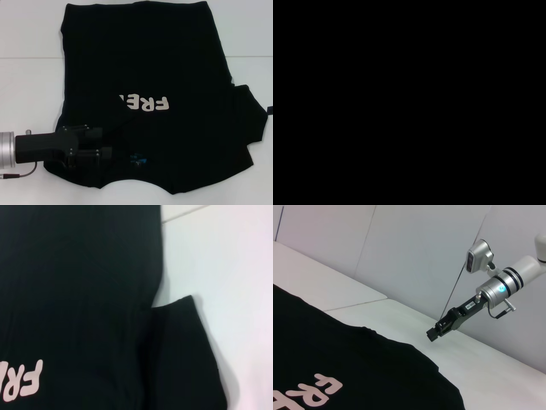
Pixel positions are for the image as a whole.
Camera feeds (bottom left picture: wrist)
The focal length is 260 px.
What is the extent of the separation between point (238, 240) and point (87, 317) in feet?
0.676

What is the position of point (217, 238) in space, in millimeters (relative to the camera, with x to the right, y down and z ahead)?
(88, -79, 295)

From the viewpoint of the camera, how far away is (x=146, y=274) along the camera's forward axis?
1.065 ft

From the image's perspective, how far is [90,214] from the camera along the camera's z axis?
1.433 feet

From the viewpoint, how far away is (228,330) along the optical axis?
0.247m

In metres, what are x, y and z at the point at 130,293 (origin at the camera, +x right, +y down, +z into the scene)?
(-0.011, -0.019, 0.325)

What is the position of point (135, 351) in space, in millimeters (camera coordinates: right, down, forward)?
(-4, 45, 271)

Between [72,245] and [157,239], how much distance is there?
0.162m

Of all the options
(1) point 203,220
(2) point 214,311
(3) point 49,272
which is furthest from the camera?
(3) point 49,272

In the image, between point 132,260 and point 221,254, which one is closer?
point 221,254

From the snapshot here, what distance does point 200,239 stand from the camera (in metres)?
0.306

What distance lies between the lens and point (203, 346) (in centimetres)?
25.1

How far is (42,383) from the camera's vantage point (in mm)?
339

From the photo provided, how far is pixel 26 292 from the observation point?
0.442 m

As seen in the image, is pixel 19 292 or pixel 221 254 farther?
pixel 19 292

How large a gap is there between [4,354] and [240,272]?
361mm

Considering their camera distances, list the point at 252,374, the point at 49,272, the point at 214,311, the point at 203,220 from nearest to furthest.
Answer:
the point at 252,374 → the point at 214,311 → the point at 203,220 → the point at 49,272

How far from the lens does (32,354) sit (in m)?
0.373

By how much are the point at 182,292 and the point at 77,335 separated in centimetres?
15.1

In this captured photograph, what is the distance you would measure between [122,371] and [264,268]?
180mm

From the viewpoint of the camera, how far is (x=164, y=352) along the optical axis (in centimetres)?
27.0

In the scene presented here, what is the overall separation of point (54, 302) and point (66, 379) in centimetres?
12.7
